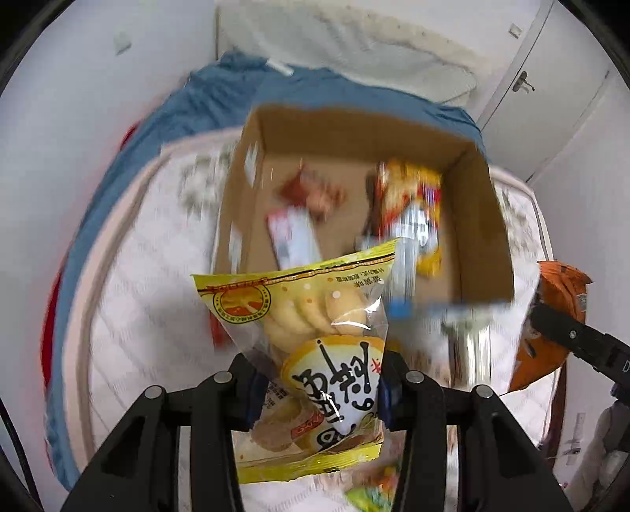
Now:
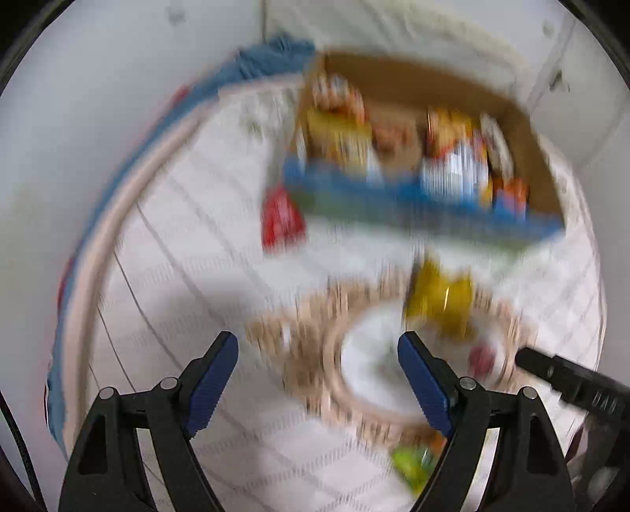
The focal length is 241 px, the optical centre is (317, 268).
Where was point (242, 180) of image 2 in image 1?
[187, 269]
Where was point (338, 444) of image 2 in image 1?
[300, 490]
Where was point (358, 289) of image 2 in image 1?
hidden
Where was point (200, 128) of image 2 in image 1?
[144, 199]
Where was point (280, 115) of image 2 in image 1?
[216, 183]
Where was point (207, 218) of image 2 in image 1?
[162, 316]
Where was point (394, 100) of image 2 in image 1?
[337, 154]
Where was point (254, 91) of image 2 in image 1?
[195, 146]
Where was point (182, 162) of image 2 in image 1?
[131, 247]
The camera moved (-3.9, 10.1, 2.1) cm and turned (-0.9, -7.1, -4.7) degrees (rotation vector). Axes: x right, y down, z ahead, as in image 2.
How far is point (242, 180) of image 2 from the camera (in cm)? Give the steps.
In image 1: (187, 269)
Lens distortion: too large to triangulate
Depth by eye ~ 29.4 cm
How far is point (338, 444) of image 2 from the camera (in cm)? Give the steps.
In image 1: (300, 490)
Lens distortion: too large to triangulate
Depth by eye ~ 19.7 cm
